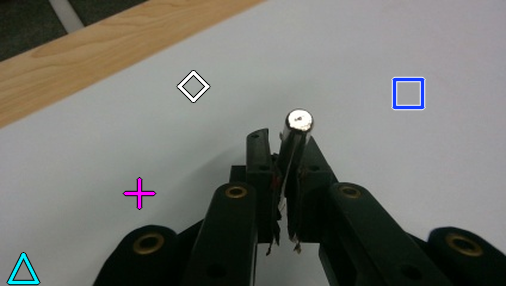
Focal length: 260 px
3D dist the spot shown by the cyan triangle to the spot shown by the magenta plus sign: 5.4 cm
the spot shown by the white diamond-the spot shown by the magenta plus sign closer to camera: The spot shown by the magenta plus sign
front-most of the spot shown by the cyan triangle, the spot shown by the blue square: The spot shown by the cyan triangle
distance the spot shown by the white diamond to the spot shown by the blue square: 13.3 cm
